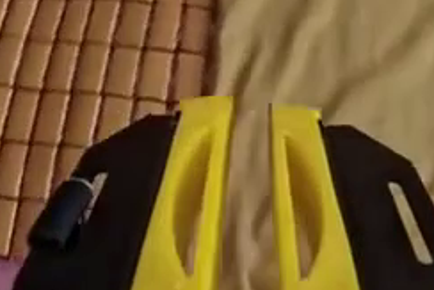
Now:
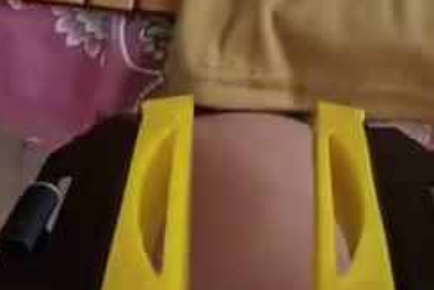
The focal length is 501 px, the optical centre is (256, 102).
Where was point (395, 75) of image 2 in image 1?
out of view
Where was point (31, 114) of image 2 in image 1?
out of view
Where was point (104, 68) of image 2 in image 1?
out of view
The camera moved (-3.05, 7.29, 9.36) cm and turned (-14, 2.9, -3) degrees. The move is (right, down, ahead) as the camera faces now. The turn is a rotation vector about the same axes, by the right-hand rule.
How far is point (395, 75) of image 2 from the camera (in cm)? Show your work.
In image 1: out of view, so can't triangulate
Estimated depth ≈ 24.9 cm
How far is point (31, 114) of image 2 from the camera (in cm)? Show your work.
In image 1: out of view, so can't triangulate
Estimated depth ≈ 26.2 cm
